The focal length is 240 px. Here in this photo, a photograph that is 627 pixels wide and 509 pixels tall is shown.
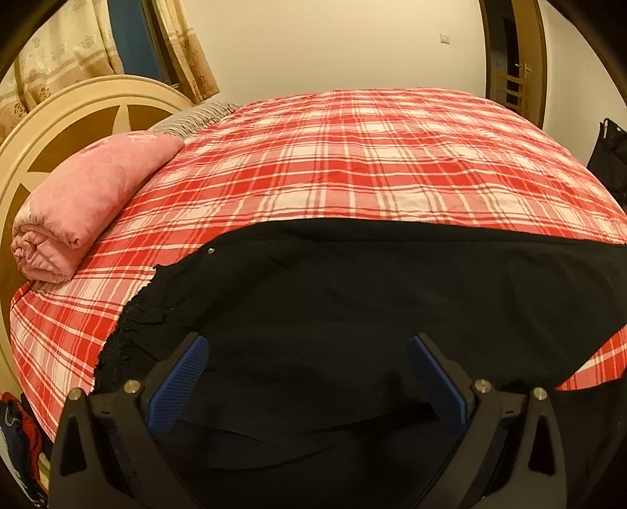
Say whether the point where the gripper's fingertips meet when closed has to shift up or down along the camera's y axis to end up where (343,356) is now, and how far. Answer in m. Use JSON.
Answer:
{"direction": "down", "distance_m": 0.026}

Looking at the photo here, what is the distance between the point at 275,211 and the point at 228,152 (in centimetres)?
33.4

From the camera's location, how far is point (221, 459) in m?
0.114

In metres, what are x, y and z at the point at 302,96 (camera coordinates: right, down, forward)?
(-0.020, -0.872, 0.998)

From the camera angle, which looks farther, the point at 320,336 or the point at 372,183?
the point at 372,183

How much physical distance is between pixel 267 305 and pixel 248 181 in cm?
28.2

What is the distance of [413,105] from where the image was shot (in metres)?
0.653

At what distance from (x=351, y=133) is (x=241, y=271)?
44.4 cm

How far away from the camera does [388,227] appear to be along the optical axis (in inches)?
9.51

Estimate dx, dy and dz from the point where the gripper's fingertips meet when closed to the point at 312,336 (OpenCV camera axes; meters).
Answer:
(0.004, 0.014, 0.035)

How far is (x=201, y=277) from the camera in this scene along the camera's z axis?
0.710 feet

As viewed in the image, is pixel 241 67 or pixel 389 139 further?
pixel 241 67

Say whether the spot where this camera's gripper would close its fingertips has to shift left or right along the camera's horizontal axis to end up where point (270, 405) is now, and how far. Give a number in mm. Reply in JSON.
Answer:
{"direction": "left", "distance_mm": 24}

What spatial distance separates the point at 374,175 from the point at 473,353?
294mm

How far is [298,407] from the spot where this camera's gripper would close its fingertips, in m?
0.056

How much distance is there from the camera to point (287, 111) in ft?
2.470

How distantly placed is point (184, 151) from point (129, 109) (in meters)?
0.649

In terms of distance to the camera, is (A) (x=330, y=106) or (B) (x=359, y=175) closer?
(B) (x=359, y=175)

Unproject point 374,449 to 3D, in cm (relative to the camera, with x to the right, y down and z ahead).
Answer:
(4.2, 11.3, 11.3)

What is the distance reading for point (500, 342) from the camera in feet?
0.462

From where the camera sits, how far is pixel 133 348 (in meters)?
0.171

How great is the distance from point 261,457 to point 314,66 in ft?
6.540

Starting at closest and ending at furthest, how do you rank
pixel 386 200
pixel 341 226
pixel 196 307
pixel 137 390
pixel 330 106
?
1. pixel 137 390
2. pixel 196 307
3. pixel 341 226
4. pixel 386 200
5. pixel 330 106

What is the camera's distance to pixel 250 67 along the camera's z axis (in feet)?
4.069

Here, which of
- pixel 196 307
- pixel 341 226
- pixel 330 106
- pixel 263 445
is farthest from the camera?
pixel 330 106

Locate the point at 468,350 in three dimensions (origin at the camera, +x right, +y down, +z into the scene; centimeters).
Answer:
(12.4, 6.4, 14.5)

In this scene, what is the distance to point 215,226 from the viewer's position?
322 mm
